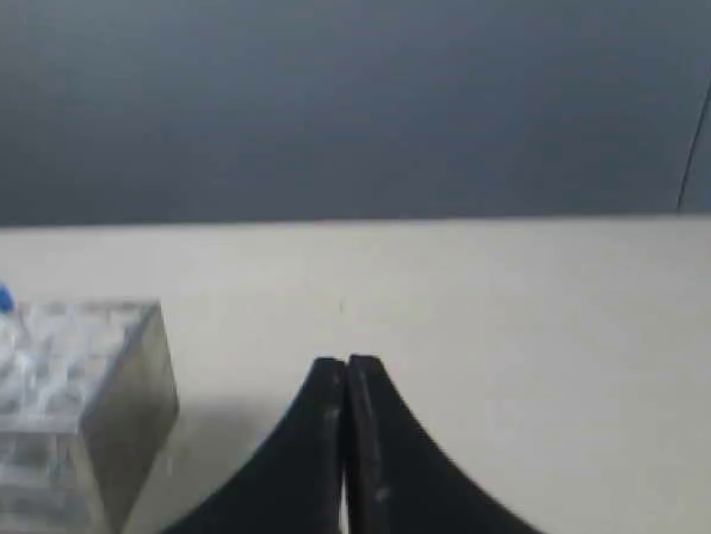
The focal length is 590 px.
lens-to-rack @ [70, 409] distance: 12 inches
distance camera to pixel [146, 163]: 39 inches
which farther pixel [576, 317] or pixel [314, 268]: pixel [314, 268]
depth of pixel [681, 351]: 17 inches
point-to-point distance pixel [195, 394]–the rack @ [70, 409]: 5 inches
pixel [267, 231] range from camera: 26 inches
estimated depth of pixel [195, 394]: 17 inches
